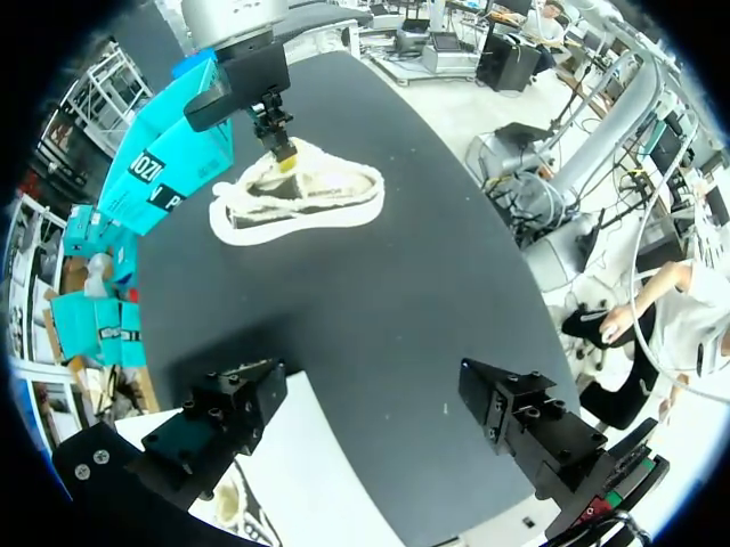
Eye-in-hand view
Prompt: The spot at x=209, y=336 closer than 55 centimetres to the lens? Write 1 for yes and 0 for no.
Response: 1

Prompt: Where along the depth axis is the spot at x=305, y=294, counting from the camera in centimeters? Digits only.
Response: 30.8

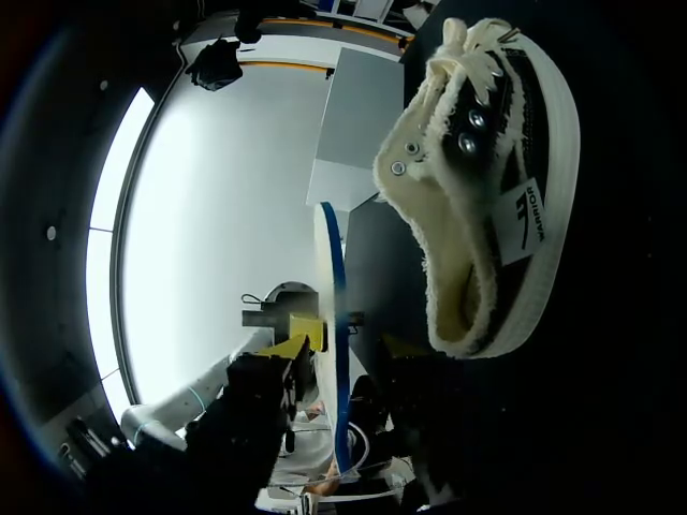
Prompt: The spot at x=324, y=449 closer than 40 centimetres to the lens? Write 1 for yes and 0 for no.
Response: 0

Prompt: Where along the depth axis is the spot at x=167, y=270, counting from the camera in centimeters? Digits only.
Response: 129.3

